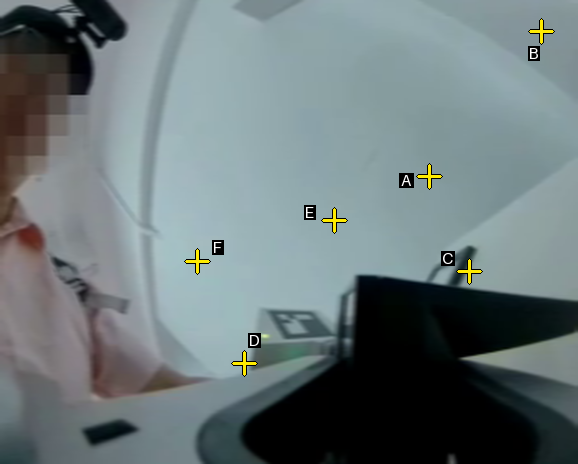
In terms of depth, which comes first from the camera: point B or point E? point B
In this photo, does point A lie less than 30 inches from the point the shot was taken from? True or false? true
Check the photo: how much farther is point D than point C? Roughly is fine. 49 inches
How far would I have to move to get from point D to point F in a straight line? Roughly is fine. 28 inches
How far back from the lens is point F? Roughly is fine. 54 inches
